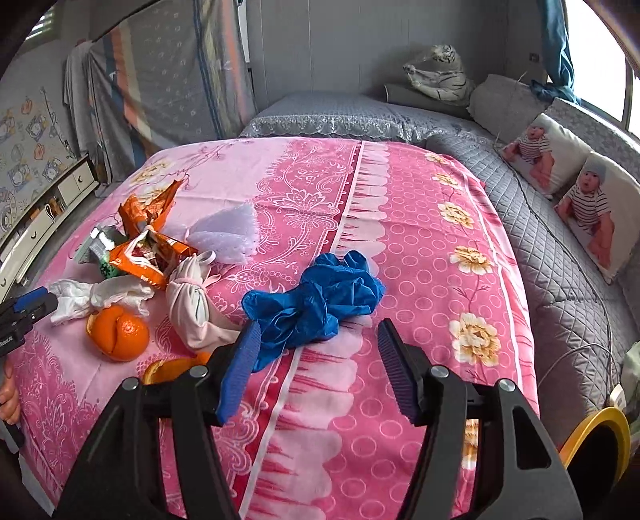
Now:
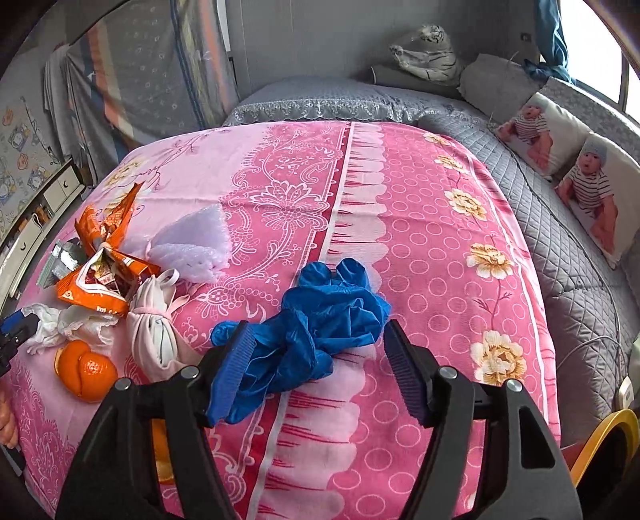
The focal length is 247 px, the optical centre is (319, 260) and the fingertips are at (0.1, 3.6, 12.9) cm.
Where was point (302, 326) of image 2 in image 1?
[318, 292]
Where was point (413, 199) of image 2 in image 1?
[410, 209]
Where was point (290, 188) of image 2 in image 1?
[307, 195]
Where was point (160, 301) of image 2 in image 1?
[198, 275]
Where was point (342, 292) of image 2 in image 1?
[348, 271]
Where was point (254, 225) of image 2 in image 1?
[277, 223]
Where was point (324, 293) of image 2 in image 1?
[335, 271]
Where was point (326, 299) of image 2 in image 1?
[335, 276]
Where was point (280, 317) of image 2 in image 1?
[300, 288]
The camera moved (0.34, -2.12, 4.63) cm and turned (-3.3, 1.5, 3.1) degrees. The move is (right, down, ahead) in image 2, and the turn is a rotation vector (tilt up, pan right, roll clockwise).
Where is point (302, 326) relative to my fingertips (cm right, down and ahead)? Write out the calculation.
Match in image 1: (318, 292)
Lens distortion: small
With the camera's turn undone = (318, 292) rotated by (3.3, -1.5, -3.1) degrees = (313, 278)
Shift in y = 278 - 326 = -48 px
Pixels from centre = 278 - 260 = 18 px
Depth = (focal length * move down - pixels from centre * move ahead) / shift = (247 * (-2.12) - 18 * 4.63) / (-48) = (-523.64 - 83.34) / (-48) = -606.98 / (-48) = 12.6 cm
Right of the camera = (x - centre x) * depth / focal length = (302 - 319) * 12.6 / 247 = -0.9 cm
Down from the camera = (y - centre y) * depth / focal length = (326 - 260) * 12.6 / 247 = 3.4 cm
From the fingertips = (right, down, depth) - fingertips = (-0.9, 3.4, 12.6) - (0.1, 3.6, 12.9) = (-1.0, -0.2, -0.3) cm
Is that point where the fingertips would close? yes
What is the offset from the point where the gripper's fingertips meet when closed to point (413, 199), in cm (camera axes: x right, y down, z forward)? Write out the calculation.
Match in image 1: (410, 209)
Lens distortion: too large to triangulate
Estimated depth ~ 22.8 cm
Right of the camera ~ 9.4 cm
Down from the camera ~ -6.1 cm
From the fingertips = (right, down, depth) - fingertips = (9.4, -6.1, 22.8) - (0.1, 3.6, 12.9) = (9.3, -9.7, 9.9) cm
Is that point where the fingertips would close? no
